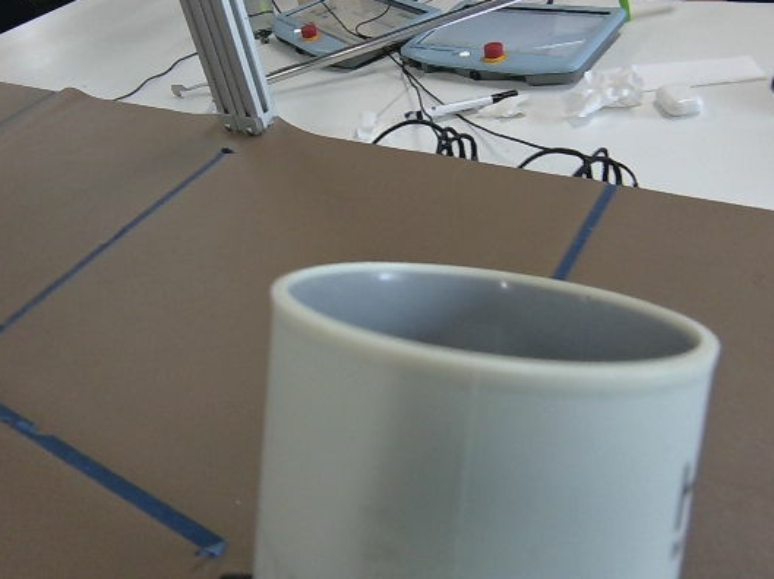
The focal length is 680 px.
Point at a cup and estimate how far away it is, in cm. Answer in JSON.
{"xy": [474, 424], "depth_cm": 10.3}
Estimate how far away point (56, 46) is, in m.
1.523
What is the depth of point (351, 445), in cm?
11.0
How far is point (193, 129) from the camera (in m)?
0.804
